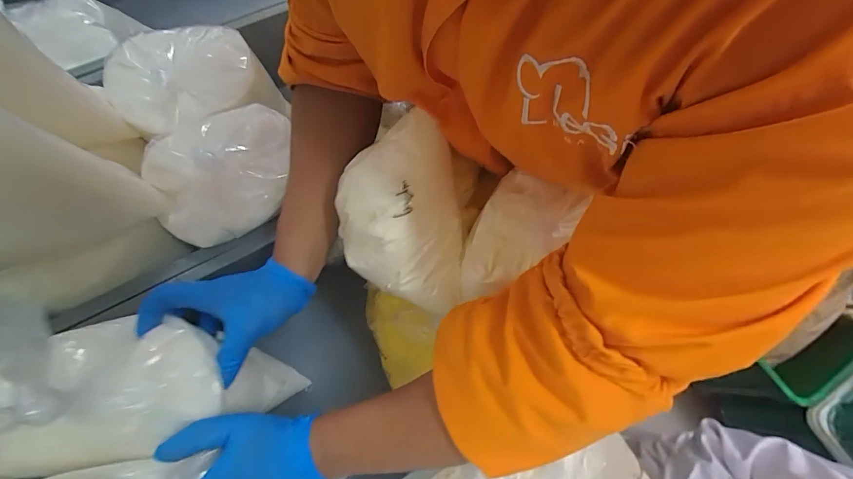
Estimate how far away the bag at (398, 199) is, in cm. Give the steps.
Opposite edges: (411, 108), (439, 315)
Real size ≈ 19.9 cm
Size in the image = √((439 − 411)² + (315 − 108)²) = 209 px
Focal length ≈ 390 px
Depth = focal length × real size / size in the image = 390 × 19.9 / 209 = 37.1 cm
